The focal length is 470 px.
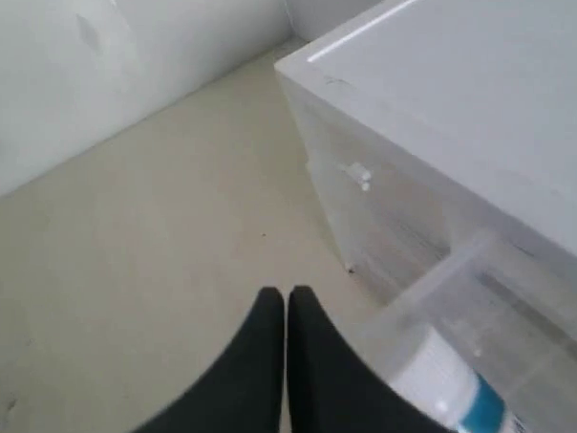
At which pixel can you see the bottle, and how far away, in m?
[453,384], 0.164 m

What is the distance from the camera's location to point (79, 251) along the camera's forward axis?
2.245ft

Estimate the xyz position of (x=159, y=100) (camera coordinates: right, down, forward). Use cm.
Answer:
(-24.6, -22.0, 89.0)

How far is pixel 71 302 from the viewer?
2.003 feet

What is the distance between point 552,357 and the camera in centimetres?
23.7

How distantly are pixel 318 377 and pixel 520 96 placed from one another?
0.680 ft

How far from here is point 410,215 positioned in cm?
28.6

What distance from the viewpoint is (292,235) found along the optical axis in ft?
1.861

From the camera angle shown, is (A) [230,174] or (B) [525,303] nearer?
(B) [525,303]

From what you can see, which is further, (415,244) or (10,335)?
(10,335)

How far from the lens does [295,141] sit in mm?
713

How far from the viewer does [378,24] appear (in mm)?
346

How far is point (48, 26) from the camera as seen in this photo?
29.18 inches

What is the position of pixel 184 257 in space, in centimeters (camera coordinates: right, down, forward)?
(-13.2, 5.2, 60.1)

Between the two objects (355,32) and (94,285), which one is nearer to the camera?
(355,32)

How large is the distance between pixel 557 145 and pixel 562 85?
0.047 meters

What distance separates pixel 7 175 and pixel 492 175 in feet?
2.880

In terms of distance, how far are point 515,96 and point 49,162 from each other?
840 mm
